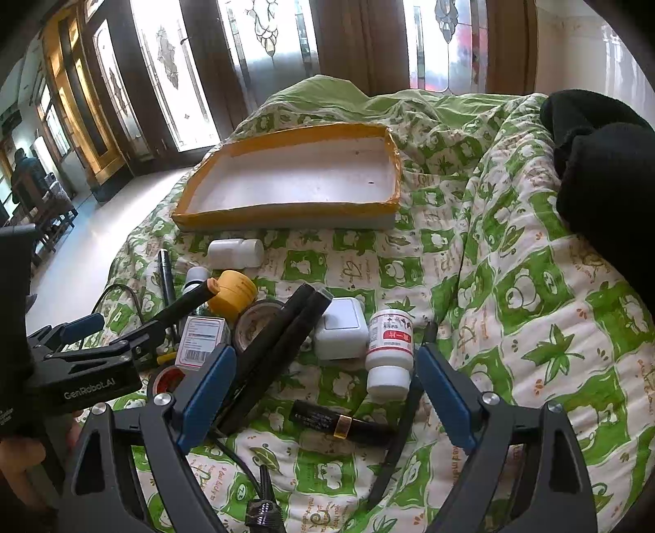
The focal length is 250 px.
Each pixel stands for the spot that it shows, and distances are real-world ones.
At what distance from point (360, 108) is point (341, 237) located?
0.407m

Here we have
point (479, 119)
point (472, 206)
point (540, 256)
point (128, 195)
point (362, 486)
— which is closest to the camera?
point (540, 256)

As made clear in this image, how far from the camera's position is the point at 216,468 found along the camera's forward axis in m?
0.127

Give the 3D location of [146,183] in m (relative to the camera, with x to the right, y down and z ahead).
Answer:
(-1.679, -0.860, 1.787)

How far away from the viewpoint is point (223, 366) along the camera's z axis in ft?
0.308

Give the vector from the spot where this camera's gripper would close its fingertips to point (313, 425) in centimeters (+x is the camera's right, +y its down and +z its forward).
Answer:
(-1.0, 6.7, 2.2)

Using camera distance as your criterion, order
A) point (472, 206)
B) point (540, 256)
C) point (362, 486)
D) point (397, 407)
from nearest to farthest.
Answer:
1. point (540, 256)
2. point (362, 486)
3. point (397, 407)
4. point (472, 206)

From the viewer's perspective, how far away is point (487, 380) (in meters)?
0.094

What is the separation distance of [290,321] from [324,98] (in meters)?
0.510

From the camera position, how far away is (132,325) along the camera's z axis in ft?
0.737

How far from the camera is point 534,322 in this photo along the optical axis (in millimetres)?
89

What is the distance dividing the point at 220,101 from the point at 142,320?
1567mm

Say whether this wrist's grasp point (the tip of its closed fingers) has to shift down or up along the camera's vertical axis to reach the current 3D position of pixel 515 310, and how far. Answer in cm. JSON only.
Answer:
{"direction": "up", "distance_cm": 1.9}

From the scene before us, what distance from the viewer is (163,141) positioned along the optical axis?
61.79 inches

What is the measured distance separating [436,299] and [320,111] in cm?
43.2

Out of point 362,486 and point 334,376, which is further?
point 334,376

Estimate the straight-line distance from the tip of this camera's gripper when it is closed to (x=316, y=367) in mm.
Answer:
72

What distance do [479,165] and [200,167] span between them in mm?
416

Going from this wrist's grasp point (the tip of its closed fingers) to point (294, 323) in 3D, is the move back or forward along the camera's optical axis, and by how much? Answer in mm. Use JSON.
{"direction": "forward", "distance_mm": 50}

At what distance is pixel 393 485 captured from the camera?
0.413 feet

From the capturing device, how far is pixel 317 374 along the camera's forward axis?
18.7 centimetres

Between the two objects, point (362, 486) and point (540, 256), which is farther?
point (362, 486)

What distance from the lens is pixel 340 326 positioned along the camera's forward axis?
0.590ft

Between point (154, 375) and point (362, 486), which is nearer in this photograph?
point (362, 486)

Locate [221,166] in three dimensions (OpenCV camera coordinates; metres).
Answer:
(-0.187, -0.194, 0.390)

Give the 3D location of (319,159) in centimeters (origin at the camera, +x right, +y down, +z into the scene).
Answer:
(-1.2, -18.6, 37.2)

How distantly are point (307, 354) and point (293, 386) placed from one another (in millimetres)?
29
